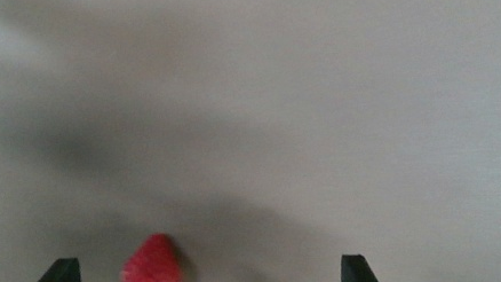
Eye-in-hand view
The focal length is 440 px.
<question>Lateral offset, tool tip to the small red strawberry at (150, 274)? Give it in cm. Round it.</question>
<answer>4 cm to the left.</answer>
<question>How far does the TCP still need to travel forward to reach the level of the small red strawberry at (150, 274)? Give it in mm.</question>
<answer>64 mm.</answer>
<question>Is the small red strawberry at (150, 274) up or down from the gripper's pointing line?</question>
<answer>Down.</answer>
